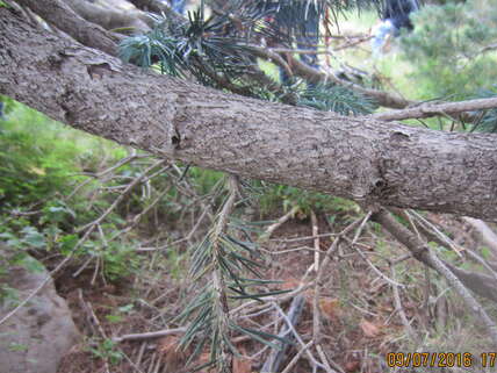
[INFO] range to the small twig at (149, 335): 40.5 inches
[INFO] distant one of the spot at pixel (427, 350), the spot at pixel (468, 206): the spot at pixel (427, 350)
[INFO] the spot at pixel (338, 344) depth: 38.1 inches
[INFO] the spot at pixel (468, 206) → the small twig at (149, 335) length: 29.6 inches
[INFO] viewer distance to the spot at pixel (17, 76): 23.7 inches
